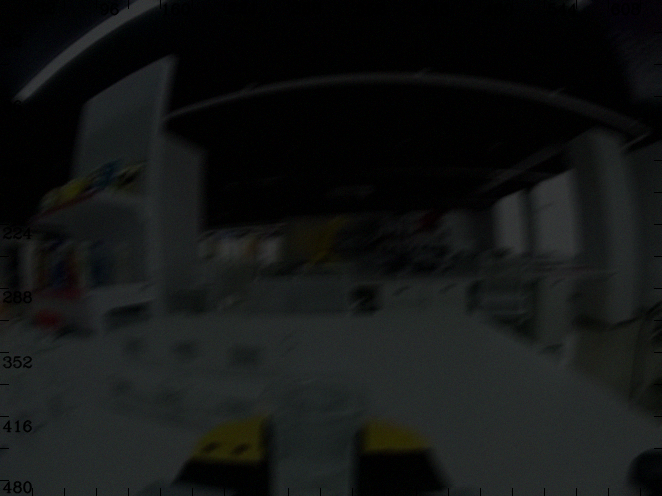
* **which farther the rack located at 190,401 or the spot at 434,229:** the spot at 434,229
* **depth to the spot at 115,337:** 2.7 feet
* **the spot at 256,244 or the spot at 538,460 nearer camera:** the spot at 538,460
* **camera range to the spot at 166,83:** 3.9 feet
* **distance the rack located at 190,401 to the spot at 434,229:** 17.1 feet
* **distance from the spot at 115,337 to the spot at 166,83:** 4.0 feet
